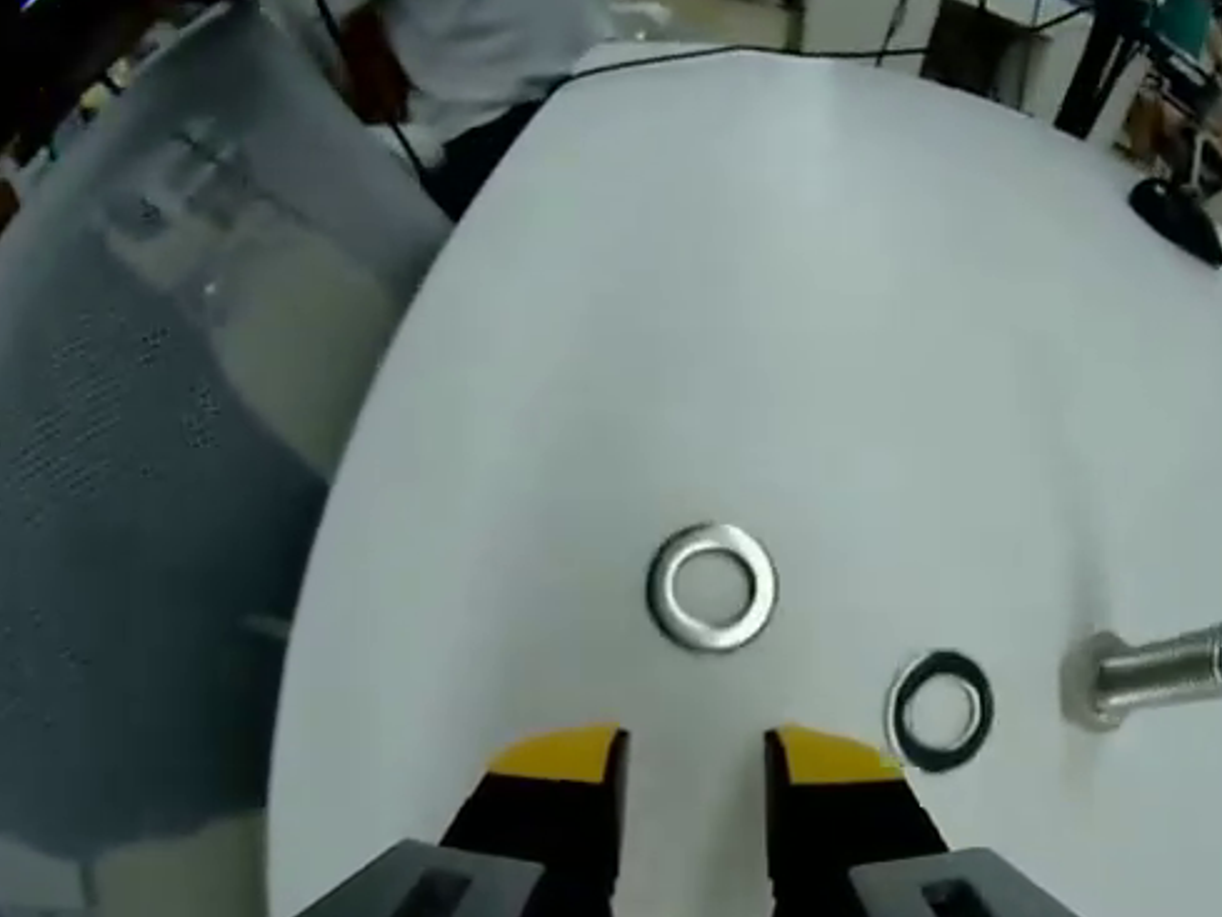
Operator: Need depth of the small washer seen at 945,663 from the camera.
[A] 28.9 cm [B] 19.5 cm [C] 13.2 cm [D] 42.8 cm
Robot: [C] 13.2 cm
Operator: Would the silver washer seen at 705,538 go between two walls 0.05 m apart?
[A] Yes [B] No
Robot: [A] Yes
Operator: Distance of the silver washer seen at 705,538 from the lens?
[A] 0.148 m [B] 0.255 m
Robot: [A] 0.148 m
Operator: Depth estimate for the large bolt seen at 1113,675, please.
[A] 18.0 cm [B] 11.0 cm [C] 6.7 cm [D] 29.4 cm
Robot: [B] 11.0 cm
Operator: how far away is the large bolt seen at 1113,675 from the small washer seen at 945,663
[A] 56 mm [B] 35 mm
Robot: [A] 56 mm
